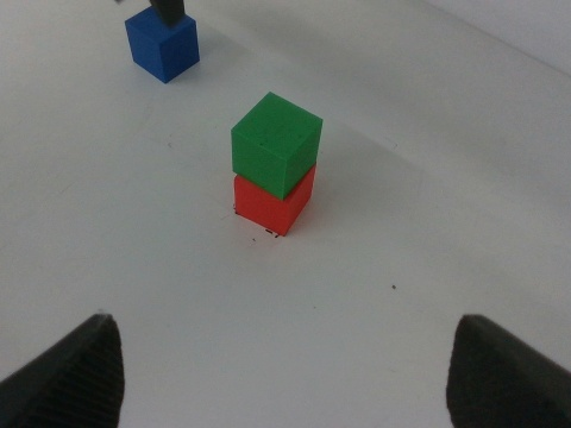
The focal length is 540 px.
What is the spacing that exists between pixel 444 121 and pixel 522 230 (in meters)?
0.131

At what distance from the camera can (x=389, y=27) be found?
2.025ft

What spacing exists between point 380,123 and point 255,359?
0.269 meters

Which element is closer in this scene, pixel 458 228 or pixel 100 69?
pixel 458 228

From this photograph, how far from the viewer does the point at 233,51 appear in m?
0.583

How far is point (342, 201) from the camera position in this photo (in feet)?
1.606

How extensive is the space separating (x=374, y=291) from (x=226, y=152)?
18.9 cm

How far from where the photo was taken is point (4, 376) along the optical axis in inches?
15.33

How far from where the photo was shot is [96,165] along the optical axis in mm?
494

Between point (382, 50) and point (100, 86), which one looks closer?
point (100, 86)

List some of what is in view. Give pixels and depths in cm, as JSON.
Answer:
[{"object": "red cube", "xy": [275, 203], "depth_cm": 43.4}, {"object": "blue cube", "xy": [162, 43], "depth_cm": 50.9}]

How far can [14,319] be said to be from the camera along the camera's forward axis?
0.413m

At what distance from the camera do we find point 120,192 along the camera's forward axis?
1.578 ft

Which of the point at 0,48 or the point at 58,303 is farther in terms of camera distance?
the point at 0,48

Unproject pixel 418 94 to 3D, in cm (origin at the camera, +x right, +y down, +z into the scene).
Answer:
(13.7, -12.3, 56.5)

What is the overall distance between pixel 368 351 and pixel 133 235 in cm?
21.6

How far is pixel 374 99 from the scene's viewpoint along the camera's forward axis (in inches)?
21.99

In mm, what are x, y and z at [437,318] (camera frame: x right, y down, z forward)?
(120, 83, 436)
